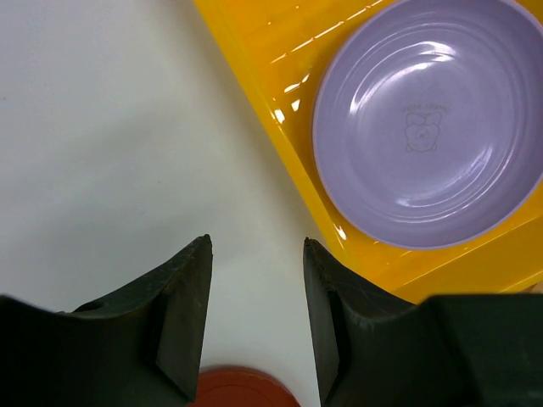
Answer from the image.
<question>If the robot moves its gripper to the right, does the gripper move away from the purple plate at x=428, y=114?</question>
<answer>No</answer>
<question>is the yellow bin at x=277, y=44 sitting to the left of the fingers?</question>
<answer>No</answer>
<question>To get to the purple plate at x=428, y=114, does the yellow bin at x=277, y=44 need to travel up or down in the frame?</question>
<answer>Down</answer>
